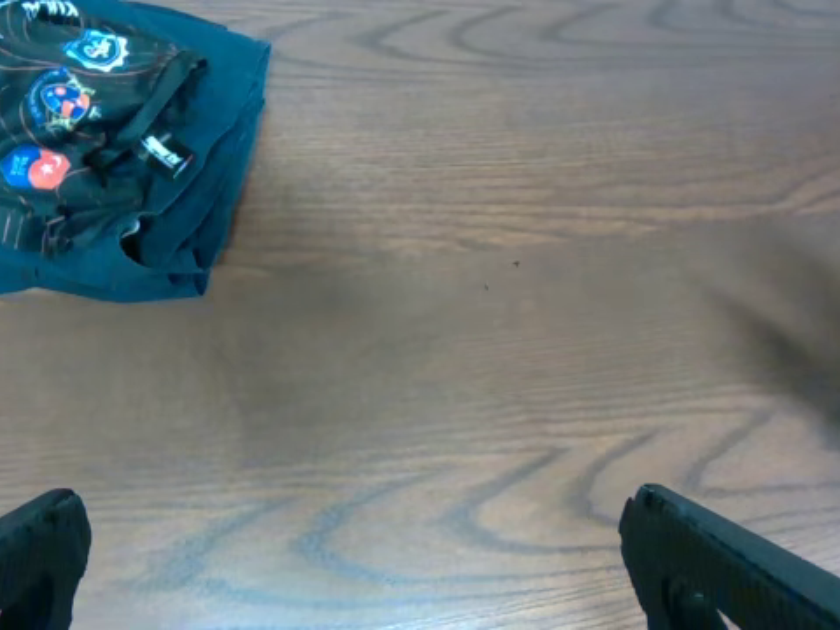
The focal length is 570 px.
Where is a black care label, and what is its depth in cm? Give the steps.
Location: (165, 151)
Opposite edges: (144, 138), (184, 167)
Apparent size = √((184 - 144)² + (167 - 138)²) = 49 px
Real size ≈ 3.6 cm
Distance = focal length × real size / apparent size = 570 × 3.6 / 49 = 41.9 cm
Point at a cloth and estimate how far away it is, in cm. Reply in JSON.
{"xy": [44, 125], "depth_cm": 36.7}
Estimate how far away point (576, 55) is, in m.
0.60
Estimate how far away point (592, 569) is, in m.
0.42
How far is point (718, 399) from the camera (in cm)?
47.8
